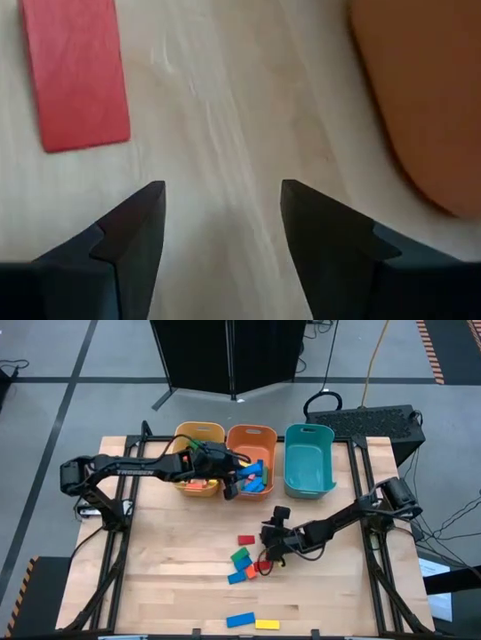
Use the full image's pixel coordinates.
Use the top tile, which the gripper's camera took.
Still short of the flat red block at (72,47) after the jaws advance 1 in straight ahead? No.
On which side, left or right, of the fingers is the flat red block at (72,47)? I'm going with left.
